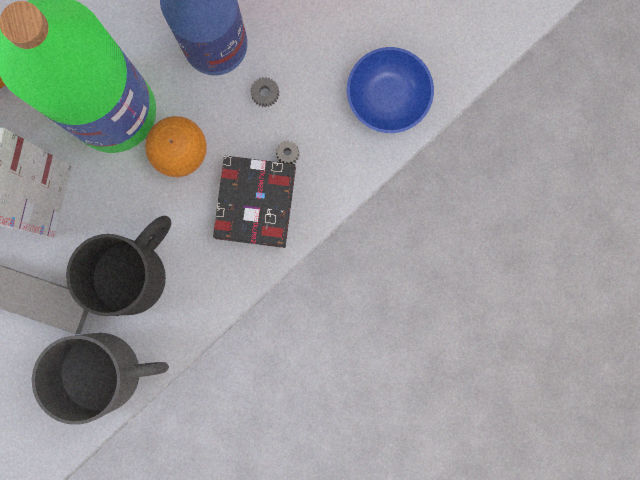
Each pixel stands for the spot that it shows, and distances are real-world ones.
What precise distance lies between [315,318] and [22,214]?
35.37 inches

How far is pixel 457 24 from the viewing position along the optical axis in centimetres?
101.3

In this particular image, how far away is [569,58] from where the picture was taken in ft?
5.77

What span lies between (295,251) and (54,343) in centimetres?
25.0

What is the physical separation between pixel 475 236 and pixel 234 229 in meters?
0.84

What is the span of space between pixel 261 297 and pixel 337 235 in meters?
0.75

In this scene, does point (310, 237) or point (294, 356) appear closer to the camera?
point (310, 237)

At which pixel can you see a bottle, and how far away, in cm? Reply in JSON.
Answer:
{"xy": [74, 73], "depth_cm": 75.2}

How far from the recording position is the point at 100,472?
67.26 inches

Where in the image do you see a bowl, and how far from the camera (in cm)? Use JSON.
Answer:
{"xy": [390, 90], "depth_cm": 100.4}

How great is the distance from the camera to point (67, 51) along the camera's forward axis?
2.419 feet

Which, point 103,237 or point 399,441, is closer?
point 103,237

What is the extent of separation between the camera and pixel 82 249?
905 millimetres

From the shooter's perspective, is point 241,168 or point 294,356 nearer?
point 241,168

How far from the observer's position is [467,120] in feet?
5.74

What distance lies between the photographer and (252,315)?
1.73 m

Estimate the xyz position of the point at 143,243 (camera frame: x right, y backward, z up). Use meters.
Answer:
(-0.161, -0.912, -0.003)

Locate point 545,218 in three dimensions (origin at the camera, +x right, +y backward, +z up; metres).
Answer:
(0.393, -1.739, 0.037)

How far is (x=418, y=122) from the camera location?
0.98 meters
